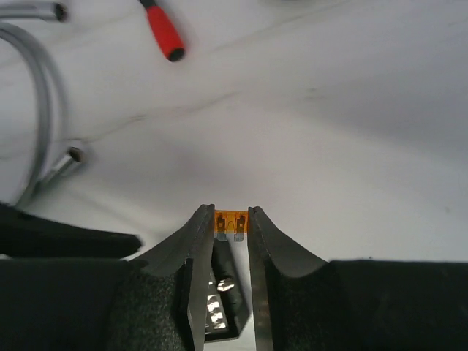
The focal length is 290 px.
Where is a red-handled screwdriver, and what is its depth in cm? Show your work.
Location: (162, 29)
Opposite edges: (153, 33), (172, 23)
Apparent size = sqrt((172 - 153)^2 + (33 - 23)^2) = 21 px
Real size ≈ 2.2 cm
Depth = focal length * real size / apparent size = 290 * 2.2 / 21 = 30.4 cm
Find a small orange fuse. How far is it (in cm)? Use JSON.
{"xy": [231, 221], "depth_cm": 14.7}
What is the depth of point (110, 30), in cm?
32.0
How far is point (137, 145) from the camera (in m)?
0.312
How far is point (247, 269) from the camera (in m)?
0.275
